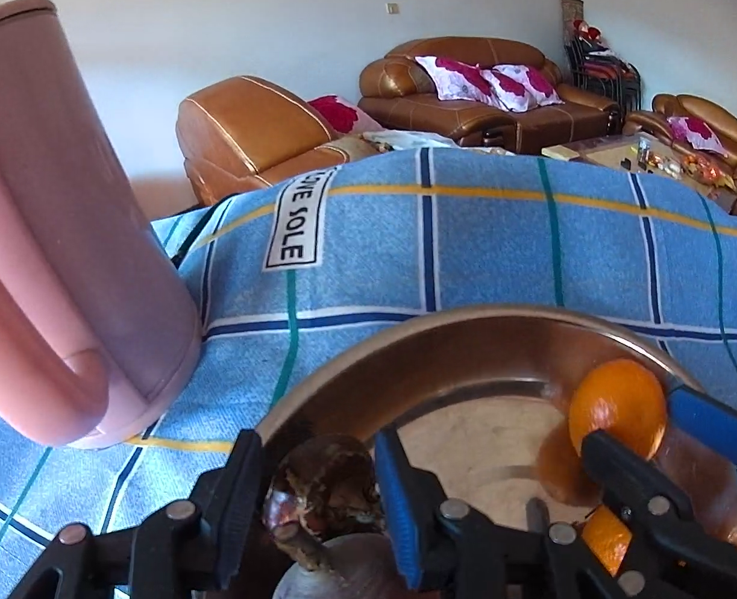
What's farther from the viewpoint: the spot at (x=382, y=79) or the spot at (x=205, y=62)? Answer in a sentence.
In terms of distance to the camera, between the spot at (x=382, y=79) and the spot at (x=205, y=62) the larger belongs to the spot at (x=382, y=79).
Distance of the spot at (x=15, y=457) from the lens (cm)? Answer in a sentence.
The camera is separated from the spot at (x=15, y=457) by 13.9 cm.
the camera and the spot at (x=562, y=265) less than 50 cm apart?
yes
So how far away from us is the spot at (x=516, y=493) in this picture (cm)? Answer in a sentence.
From where the picture was taken, the spot at (x=516, y=493) is about 13.1 cm away.
